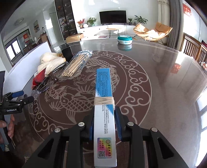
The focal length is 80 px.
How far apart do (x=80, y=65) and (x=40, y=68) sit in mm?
141

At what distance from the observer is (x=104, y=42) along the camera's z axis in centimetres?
35.0

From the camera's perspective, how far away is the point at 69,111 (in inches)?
5.15

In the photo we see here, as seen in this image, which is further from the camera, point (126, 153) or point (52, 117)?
point (52, 117)

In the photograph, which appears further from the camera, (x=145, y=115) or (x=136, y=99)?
(x=136, y=99)

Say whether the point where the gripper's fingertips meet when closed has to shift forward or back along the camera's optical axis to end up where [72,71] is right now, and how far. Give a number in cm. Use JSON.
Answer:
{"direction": "forward", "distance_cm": 6.1}

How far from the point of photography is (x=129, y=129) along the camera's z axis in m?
0.068

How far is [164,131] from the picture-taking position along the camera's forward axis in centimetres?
8.6

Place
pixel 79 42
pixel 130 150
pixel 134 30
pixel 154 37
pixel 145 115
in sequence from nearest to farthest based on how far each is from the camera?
pixel 130 150, pixel 145 115, pixel 79 42, pixel 154 37, pixel 134 30

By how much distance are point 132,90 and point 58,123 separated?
152 millimetres

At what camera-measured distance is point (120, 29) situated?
1966 millimetres

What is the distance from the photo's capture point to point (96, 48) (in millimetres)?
298

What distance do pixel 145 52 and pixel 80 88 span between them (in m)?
0.257

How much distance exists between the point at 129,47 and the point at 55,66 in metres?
0.284

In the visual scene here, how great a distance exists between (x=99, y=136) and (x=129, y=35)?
2.768 metres

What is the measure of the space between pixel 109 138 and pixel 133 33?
2.767m

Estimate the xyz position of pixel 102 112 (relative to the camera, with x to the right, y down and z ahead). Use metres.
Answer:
(-0.002, 0.027, 0.086)

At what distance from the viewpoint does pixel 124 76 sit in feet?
0.565

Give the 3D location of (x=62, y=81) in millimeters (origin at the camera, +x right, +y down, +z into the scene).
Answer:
(-111, -19, 187)

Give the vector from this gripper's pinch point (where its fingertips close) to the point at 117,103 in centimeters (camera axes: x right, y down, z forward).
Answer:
(2.0, -1.2, 0.4)

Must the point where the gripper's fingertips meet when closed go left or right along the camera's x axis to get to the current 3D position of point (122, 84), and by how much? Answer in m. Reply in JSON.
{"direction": "right", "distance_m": 0.034}

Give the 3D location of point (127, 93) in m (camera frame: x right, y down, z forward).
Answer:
(0.042, 0.008, 0.143)

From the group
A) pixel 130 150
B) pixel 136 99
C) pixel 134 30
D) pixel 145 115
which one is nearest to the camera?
pixel 130 150

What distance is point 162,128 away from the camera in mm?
91

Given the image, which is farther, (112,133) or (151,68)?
(151,68)

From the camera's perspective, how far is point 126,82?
0.160 metres

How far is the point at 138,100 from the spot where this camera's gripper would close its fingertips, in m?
0.060
